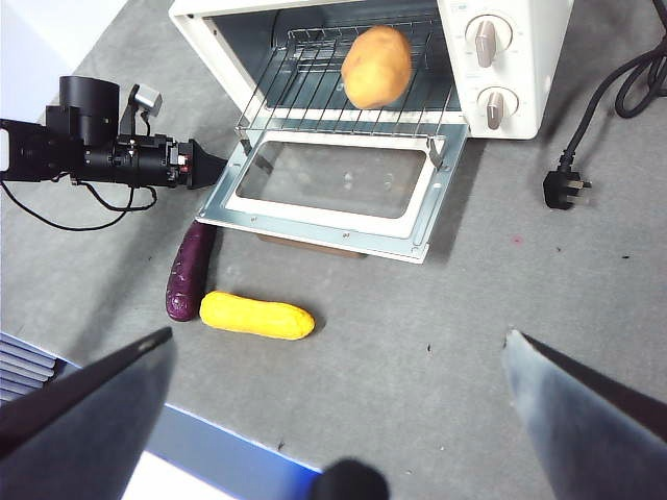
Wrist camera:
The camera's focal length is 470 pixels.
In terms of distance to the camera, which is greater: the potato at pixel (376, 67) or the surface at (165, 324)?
The surface at (165, 324).
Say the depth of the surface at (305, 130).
59.5 cm.
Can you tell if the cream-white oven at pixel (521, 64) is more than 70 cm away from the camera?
No.
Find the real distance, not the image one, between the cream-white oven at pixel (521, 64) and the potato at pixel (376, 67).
12.6 cm.
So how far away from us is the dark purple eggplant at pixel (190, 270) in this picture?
54.3 cm.
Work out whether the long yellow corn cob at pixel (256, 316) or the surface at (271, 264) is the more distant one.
The surface at (271, 264).
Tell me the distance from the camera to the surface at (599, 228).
43.1 cm.
